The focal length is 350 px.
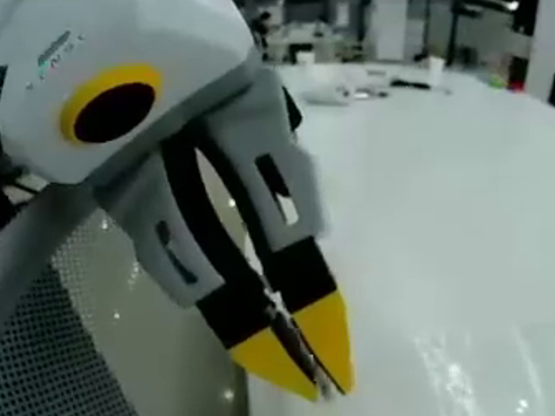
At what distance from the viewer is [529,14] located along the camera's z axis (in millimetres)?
2098

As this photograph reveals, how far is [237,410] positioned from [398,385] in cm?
9.8

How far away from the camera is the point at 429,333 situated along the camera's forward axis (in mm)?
207

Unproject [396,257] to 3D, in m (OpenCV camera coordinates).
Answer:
(0.097, 0.040, 0.272)

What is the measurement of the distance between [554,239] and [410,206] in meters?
0.158

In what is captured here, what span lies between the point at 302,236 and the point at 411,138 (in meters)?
0.401

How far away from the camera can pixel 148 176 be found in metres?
0.125

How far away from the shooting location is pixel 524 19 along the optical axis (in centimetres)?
217.1

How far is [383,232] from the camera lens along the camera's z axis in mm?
301

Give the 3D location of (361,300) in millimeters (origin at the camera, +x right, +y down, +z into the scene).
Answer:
(60, 66, 239)

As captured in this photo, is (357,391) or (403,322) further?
(403,322)

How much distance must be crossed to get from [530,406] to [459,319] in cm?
8.3

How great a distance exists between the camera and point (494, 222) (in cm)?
30.2

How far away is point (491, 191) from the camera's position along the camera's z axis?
35.0cm

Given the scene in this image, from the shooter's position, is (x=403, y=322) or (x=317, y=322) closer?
(x=317, y=322)

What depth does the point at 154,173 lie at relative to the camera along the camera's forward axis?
0.412ft

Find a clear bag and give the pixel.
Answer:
(486, 398)

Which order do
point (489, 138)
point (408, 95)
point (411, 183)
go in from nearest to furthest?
point (411, 183) < point (489, 138) < point (408, 95)
